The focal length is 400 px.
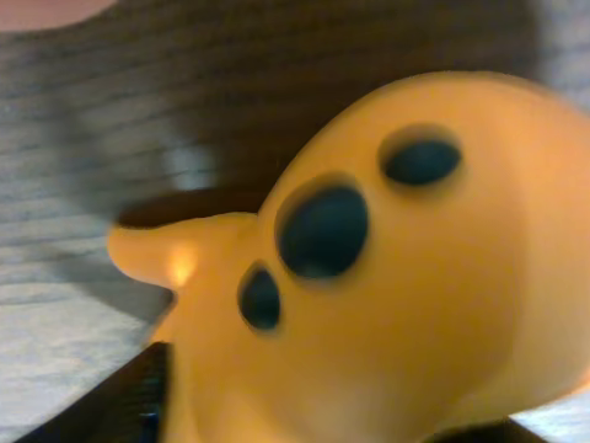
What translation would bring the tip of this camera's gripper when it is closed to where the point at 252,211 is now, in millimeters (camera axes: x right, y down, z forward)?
(-6, -37, 8)

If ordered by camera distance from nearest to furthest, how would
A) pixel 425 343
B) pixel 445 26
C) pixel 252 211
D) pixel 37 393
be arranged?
pixel 425 343, pixel 445 26, pixel 252 211, pixel 37 393

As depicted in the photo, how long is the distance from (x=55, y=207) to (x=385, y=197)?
85 mm

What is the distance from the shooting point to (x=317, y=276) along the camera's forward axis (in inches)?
2.63

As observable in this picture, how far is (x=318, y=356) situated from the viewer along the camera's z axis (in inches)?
2.47

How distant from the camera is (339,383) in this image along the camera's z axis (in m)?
0.06

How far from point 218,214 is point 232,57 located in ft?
0.13

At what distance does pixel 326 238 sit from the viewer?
0.07m

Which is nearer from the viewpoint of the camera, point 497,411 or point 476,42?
point 497,411

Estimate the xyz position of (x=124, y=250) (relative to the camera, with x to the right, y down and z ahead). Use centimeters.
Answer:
(-4.4, 0.8, 10.2)

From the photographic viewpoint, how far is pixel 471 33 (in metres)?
0.08

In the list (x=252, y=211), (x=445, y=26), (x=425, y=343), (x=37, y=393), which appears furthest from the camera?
(x=37, y=393)

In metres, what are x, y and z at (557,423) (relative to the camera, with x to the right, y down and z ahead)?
(0.114, 0.088, 0.176)

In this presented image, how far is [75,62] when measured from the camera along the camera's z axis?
0.08 metres

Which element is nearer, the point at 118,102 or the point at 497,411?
the point at 497,411

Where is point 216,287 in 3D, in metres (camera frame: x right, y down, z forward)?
(-0.017, 0.014, 0.086)

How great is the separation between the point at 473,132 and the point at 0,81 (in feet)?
0.31

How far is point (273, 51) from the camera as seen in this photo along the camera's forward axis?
0.08 meters

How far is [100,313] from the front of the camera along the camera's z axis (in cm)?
12.5

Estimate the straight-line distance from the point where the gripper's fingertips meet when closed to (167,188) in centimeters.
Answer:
5.1

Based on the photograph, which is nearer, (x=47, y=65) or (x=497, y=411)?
(x=497, y=411)

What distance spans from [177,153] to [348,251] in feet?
0.17

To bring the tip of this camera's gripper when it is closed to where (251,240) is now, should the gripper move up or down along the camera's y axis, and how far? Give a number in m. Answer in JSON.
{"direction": "up", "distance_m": 0.030}

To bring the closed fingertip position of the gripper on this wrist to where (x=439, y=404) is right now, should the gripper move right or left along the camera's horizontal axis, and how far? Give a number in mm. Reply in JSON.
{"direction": "right", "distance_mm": 25}

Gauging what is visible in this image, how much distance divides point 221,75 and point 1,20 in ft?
0.13

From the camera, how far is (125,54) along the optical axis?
0.264ft

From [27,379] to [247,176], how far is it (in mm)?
123
